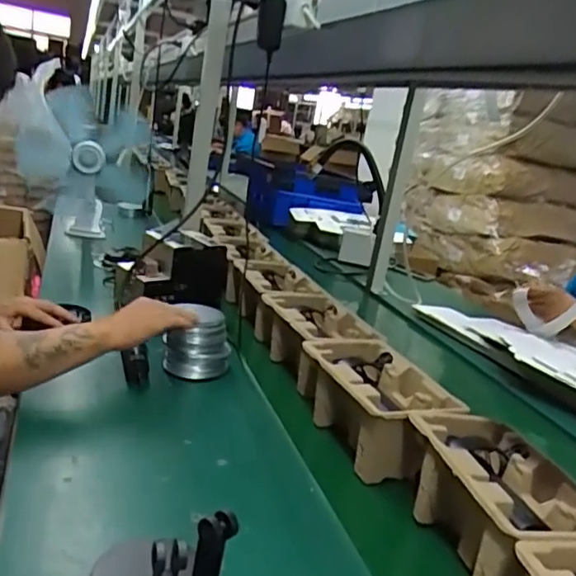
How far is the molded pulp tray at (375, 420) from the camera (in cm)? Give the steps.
Endpoints: (302, 346), (423, 448)
Physical size: about 22.7 cm
Size in the image = sqrt((423 - 302)^2 + (448 - 346)^2) = 158 px
Focal length: about 590 px
Distance from the camera = focal length * physical size / size in the image = 590 * 22.7 / 158 = 84.8 cm
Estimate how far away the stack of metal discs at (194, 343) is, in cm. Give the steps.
Endpoints: (196, 304), (196, 381)
Physical size: about 13.0 cm
Size in the image = 381 - 304 = 77 px
Distance from the camera = focal length * physical size / size in the image = 590 * 13.0 / 77 = 99.6 cm
